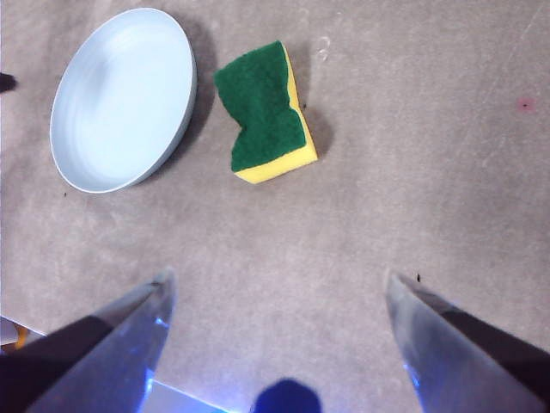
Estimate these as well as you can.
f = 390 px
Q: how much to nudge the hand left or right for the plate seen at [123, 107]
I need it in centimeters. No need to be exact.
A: 17cm to the left
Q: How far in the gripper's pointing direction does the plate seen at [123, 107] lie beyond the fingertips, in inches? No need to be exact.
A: 12in
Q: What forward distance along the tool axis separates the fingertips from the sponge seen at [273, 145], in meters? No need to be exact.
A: 0.18m
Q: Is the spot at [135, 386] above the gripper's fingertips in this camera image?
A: no
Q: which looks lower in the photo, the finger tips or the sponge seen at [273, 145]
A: the finger tips
